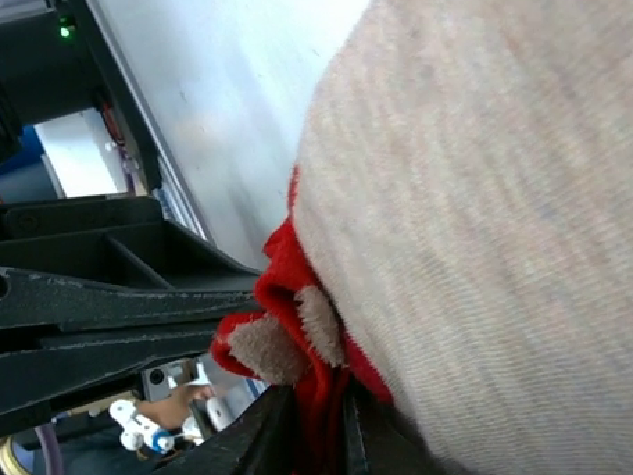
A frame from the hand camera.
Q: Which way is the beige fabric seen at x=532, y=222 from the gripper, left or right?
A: Right.
